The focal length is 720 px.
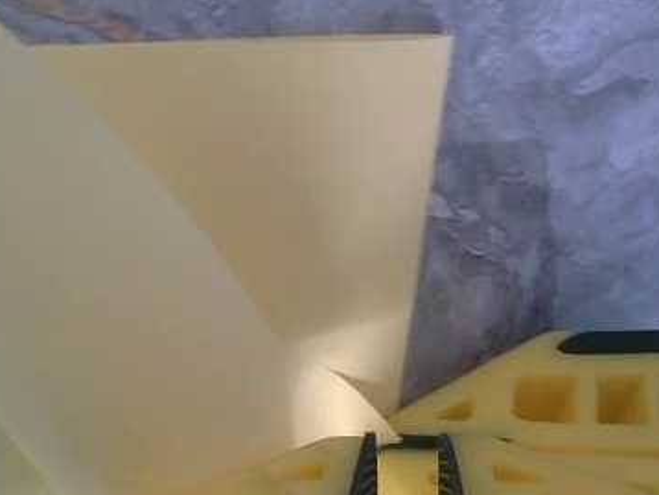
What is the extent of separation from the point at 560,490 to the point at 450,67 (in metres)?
0.057

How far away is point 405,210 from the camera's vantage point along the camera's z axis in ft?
0.341

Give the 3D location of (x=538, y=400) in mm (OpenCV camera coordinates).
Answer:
(36, 26, 124)

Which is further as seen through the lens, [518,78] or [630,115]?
[630,115]

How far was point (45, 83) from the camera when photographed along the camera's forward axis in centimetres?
6.9

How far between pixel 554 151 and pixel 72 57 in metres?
0.082

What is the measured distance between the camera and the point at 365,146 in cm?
9.5

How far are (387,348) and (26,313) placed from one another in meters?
0.056

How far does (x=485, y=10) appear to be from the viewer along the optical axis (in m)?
0.099

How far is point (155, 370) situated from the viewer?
0.290 ft

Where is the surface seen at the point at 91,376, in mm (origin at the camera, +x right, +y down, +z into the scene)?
(-26, 14, 83)

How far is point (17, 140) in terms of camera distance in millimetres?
69

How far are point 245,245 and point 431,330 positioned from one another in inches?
1.72

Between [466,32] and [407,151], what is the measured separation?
0.019m

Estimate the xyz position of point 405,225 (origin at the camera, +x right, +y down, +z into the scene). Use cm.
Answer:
(1.1, -0.3, 10.5)

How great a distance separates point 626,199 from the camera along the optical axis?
14.3cm

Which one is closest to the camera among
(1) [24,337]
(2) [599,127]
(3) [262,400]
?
(1) [24,337]

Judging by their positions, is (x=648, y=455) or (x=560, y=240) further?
(x=560, y=240)

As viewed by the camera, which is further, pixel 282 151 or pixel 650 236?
pixel 650 236

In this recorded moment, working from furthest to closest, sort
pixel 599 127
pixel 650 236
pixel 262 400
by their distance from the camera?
pixel 650 236 → pixel 599 127 → pixel 262 400

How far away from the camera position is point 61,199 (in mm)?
74

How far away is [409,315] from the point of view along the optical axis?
4.51 inches

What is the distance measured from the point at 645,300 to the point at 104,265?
5.20 inches
